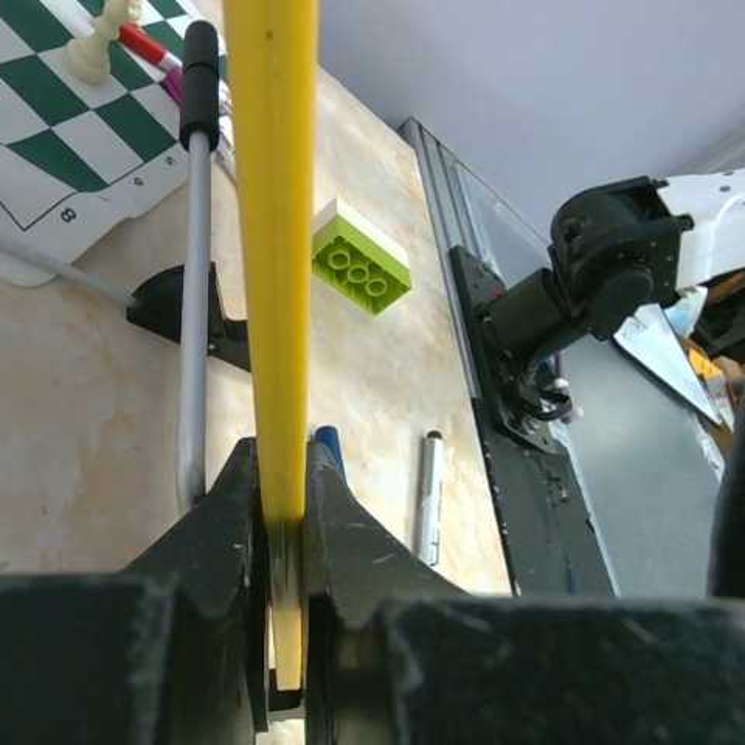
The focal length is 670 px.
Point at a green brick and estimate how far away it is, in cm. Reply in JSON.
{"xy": [357, 259], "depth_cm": 41.0}
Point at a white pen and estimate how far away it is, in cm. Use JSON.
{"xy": [430, 453], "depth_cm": 38.0}
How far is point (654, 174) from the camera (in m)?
0.792
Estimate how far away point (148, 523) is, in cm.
23.7
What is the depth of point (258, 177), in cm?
6.0
